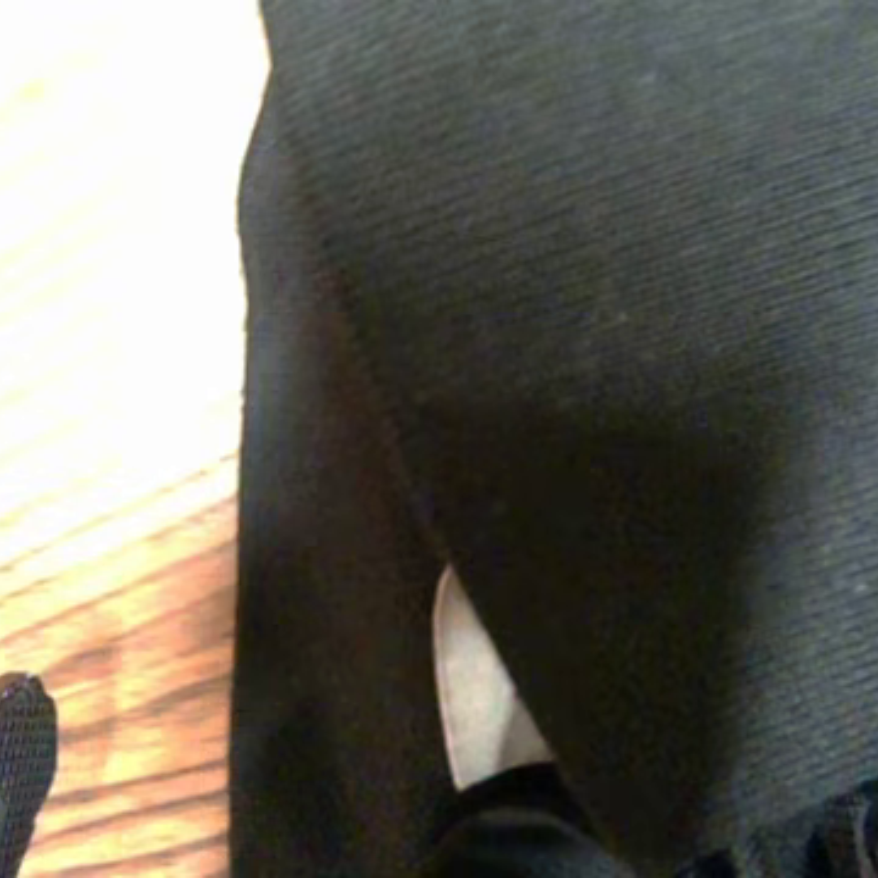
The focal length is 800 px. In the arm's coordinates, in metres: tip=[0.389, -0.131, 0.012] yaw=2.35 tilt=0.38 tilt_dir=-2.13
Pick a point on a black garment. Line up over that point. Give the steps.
Black garment: at (730, 271)
Spot straight below the gripper: (435, 693)
Error right in the picture ≈ 0.035 m
Error up in the picture ≈ 0.054 m
Picture right, in the arm's axes = (cos(yaw), sin(yaw)) = (cos(2.35), sin(2.35)) = (-0.703, 0.711)
Picture up, in the arm's axes = (-sin(yaw), cos(yaw)) = (-0.711, -0.703)
Move = error right · picture right + error up · picture up = 0.035 · (-0.703, 0.711) + 0.054 · (-0.711, -0.703) = (-0.063, -0.013) m
New position = tip + move = (0.389, -0.131) + (-0.063, -0.013) = (0.326, -0.144) m
Length of the move = √((-0.063)² + (-0.013)²) = 0.064 m
Lined up already (within 0.02 m)? 0.064 ≥ 0.02, so no
